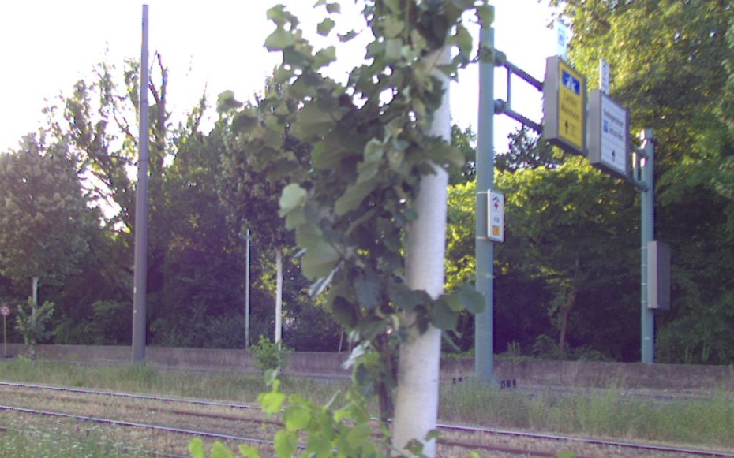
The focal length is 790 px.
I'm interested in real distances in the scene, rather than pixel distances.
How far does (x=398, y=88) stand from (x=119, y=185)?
3574cm

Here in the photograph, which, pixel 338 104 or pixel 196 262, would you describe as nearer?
pixel 338 104

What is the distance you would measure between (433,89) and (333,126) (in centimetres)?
40

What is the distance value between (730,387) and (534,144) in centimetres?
3646

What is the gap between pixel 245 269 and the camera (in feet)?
119

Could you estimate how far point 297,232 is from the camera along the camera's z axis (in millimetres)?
17290

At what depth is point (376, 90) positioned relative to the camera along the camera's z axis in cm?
292

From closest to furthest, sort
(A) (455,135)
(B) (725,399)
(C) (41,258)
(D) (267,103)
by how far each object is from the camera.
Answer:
1. (A) (455,135)
2. (D) (267,103)
3. (B) (725,399)
4. (C) (41,258)

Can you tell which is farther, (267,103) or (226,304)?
(226,304)

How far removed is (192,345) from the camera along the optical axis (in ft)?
115

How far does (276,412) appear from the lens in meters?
12.6

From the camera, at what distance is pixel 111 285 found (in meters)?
41.1

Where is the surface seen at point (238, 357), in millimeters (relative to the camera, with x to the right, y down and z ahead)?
(-5406, 5196, 32240)

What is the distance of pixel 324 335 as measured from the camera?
3349 cm

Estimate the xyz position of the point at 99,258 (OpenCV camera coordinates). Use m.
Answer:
(-13.64, 1.37, 38.94)

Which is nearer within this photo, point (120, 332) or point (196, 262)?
point (196, 262)

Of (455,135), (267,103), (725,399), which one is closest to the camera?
(455,135)

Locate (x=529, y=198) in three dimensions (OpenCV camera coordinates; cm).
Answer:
(504, -91, 2597)

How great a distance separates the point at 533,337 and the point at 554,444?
69.9 ft

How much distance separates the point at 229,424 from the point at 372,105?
9.06 metres

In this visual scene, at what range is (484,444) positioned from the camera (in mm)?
9633

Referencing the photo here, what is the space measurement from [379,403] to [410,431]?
2870 millimetres

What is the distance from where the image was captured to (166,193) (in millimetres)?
34160
